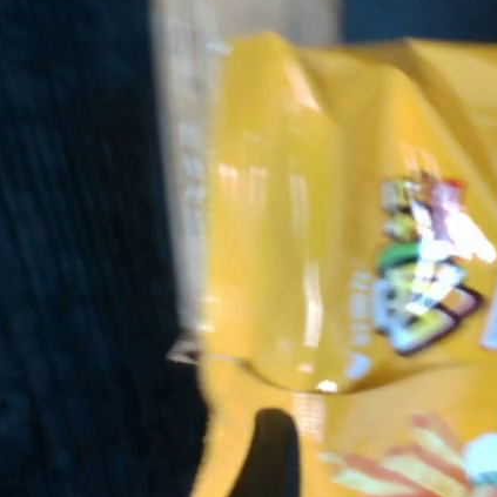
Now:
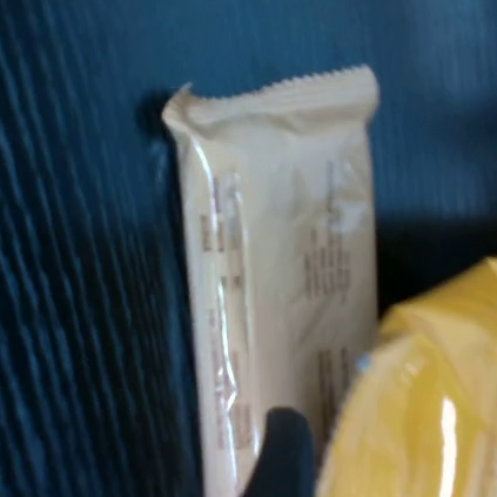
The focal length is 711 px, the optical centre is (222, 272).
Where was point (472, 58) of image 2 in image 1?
out of view
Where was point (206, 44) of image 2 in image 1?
out of view
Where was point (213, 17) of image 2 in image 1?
out of view
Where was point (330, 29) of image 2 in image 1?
out of view
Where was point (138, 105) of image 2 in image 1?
out of view
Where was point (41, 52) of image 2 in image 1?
out of view
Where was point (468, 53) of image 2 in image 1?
out of view
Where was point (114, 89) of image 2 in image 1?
out of view
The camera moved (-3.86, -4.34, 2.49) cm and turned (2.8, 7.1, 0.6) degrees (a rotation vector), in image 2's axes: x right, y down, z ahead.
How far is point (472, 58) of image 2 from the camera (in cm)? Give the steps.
Match in image 1: out of view, so can't triangulate
Depth by eye ≈ 22.8 cm
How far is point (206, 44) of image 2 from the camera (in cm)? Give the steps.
Match in image 1: out of view, so can't triangulate
Depth by eye ≈ 18.7 cm
